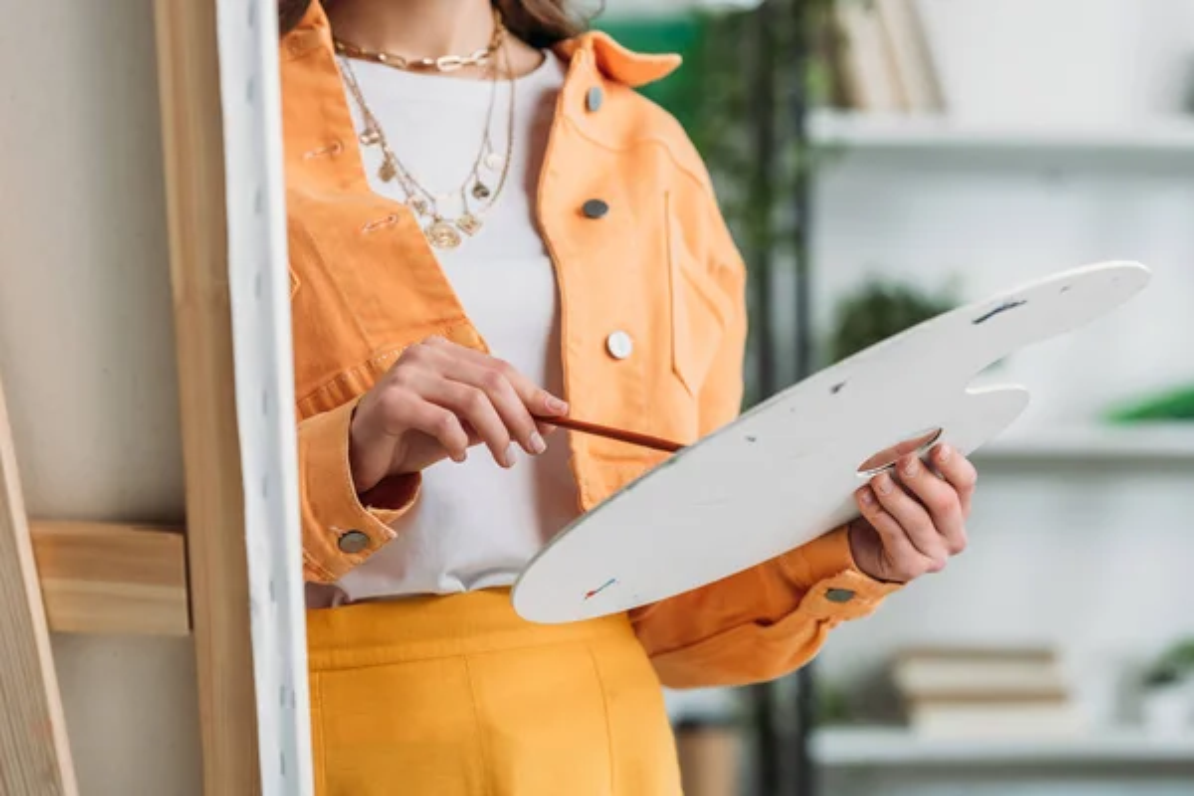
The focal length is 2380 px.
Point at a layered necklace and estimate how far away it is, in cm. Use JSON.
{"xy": [486, 150], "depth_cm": 165.1}
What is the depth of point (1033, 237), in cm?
335.3
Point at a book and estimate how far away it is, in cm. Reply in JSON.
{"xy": [995, 719], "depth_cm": 317.4}
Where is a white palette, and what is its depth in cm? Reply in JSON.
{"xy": [806, 454], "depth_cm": 135.9}
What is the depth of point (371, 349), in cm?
155.8
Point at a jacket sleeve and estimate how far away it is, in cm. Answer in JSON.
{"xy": [759, 594], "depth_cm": 166.0}
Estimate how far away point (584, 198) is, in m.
1.640
